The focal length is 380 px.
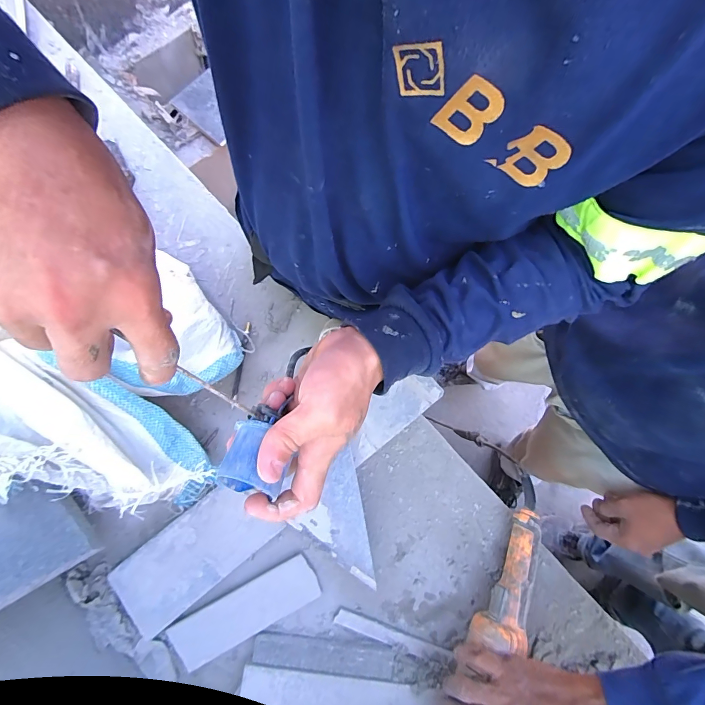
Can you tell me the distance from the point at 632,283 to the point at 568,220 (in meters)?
0.069

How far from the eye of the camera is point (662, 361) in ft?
1.133

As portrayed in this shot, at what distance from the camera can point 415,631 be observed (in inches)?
18.25

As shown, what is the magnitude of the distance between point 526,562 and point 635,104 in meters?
0.466

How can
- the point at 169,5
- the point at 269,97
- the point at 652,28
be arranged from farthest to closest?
1. the point at 169,5
2. the point at 269,97
3. the point at 652,28

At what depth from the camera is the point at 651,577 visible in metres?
0.798

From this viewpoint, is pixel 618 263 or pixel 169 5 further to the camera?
pixel 169 5

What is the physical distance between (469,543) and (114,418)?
0.460 metres

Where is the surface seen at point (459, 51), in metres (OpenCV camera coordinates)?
(0.044, -0.125, 0.155)

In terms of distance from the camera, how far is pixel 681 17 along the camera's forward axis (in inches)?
5.08

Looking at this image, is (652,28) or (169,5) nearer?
(652,28)

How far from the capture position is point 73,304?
0.147 metres

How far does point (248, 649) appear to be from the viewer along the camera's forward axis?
45.4 cm

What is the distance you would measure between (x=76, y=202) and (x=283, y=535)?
1.458ft

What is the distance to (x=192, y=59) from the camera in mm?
1205

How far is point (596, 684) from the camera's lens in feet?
1.134

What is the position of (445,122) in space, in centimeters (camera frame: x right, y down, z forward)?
(4.6, -11.3, 18.5)

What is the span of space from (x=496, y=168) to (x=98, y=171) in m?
0.187

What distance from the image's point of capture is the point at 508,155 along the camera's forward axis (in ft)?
0.631

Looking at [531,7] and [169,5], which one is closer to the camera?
[531,7]

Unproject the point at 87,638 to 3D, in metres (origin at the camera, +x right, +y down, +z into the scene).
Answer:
(-0.303, 0.326, 0.428)

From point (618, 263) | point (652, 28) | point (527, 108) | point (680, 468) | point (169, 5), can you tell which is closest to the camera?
point (652, 28)

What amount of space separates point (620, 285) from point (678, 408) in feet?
0.577
